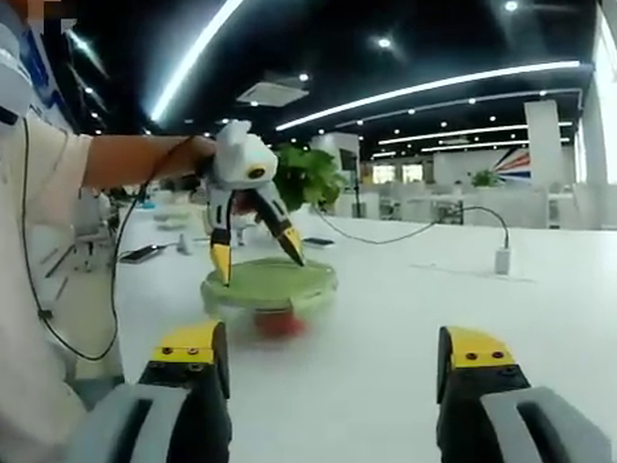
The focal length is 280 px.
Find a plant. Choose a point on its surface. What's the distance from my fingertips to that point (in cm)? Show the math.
Where the fingertips would meet: pixel (367, 310), depth ≈ 12.8 cm
Plant: pixel (308, 177), depth ≈ 79.6 cm
Forward = object depth − fingertip depth = 79.6 − 12.8 = 66.8 cm
Right of the fingertips ≈ -11.3 cm
Down from the fingertips ≈ -10.8 cm
Straight-line distance = √(forward² + right² + down²) = √(66.8² + (-11.3)² + (-10.8)²) = 68.6 cm
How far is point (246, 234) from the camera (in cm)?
92.8
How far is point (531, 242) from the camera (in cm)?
72.2
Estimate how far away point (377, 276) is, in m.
0.551
